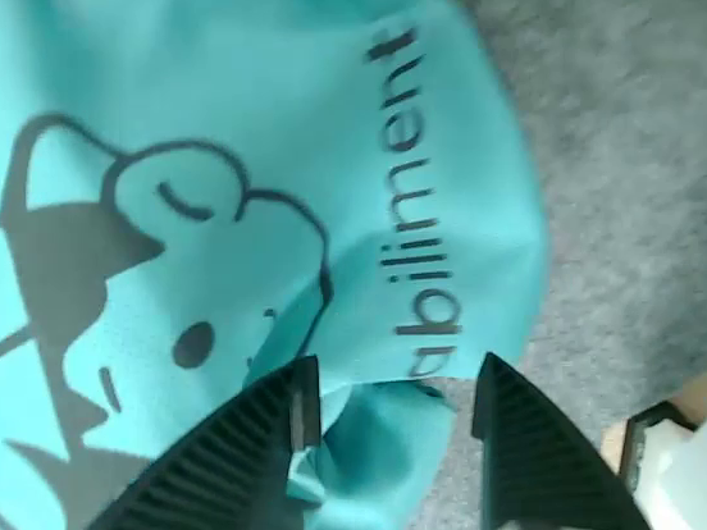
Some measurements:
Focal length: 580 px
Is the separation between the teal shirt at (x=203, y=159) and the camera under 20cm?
yes

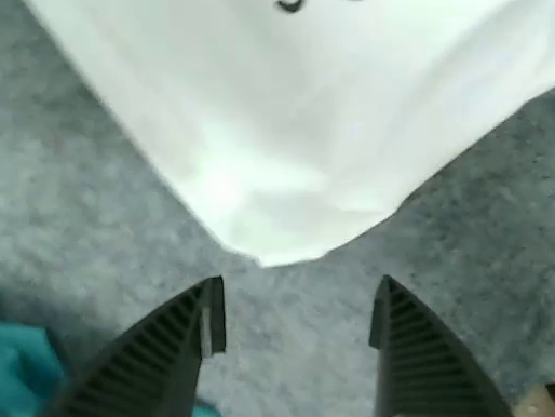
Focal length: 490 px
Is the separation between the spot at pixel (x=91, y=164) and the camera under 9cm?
no

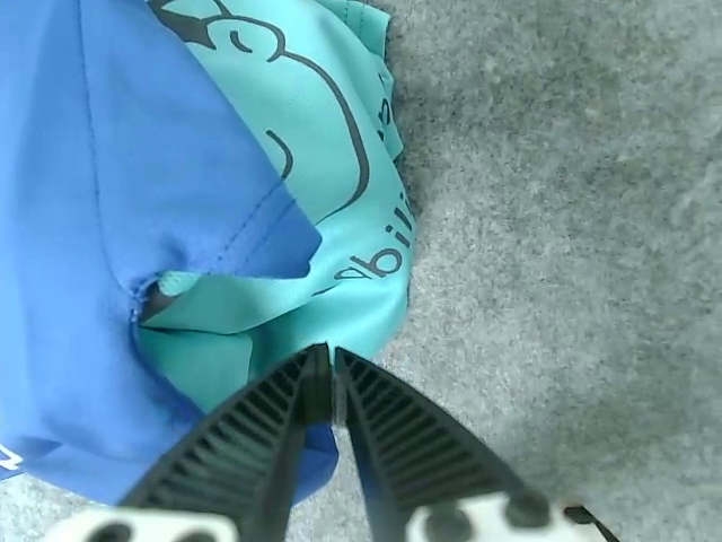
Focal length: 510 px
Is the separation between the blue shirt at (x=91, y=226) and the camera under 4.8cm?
no

